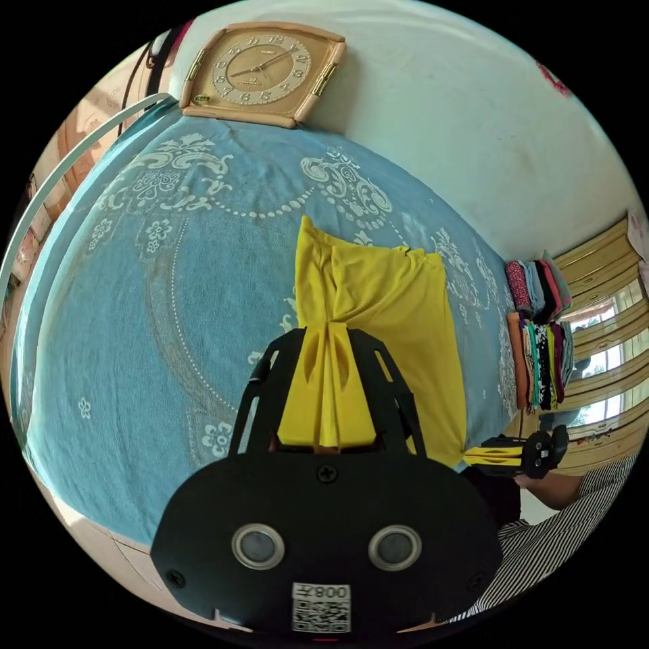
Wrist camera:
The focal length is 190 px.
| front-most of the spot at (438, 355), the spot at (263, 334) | The spot at (263, 334). |
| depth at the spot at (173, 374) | 18.5 centimetres. |
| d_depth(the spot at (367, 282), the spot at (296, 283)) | 5.4 centimetres. |
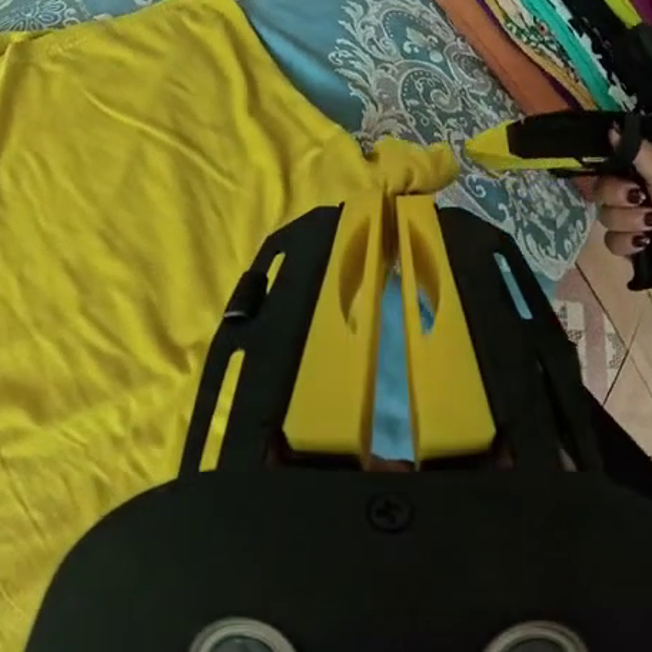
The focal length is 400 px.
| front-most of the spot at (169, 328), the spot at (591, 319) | The spot at (169, 328). |
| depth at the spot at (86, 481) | 27.9 centimetres. |
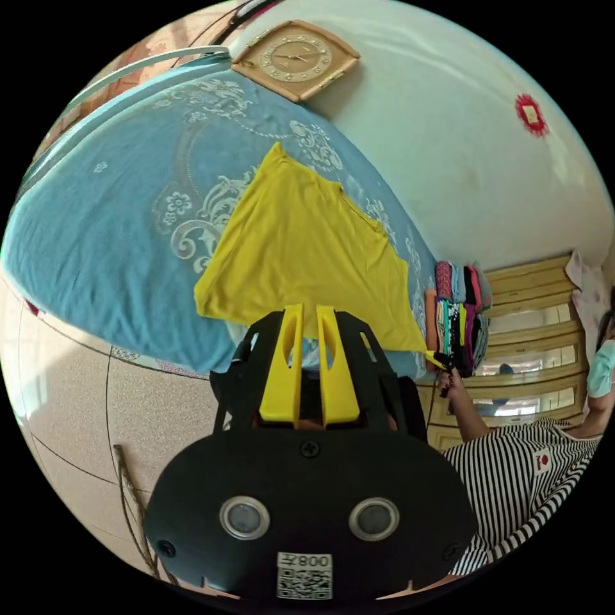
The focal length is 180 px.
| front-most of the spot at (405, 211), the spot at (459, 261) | The spot at (405, 211). |
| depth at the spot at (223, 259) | 26.2 centimetres. |
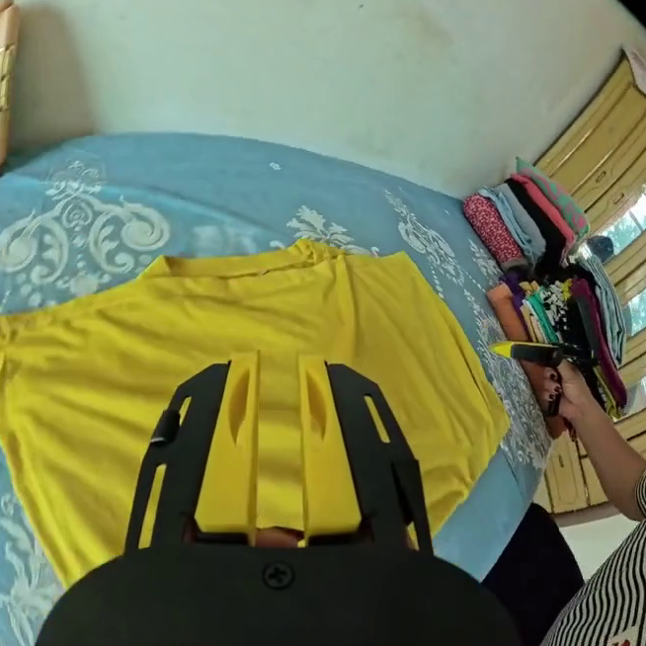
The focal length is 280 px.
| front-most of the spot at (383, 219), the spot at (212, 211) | The spot at (212, 211). |
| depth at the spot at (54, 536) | 11.7 centimetres. |
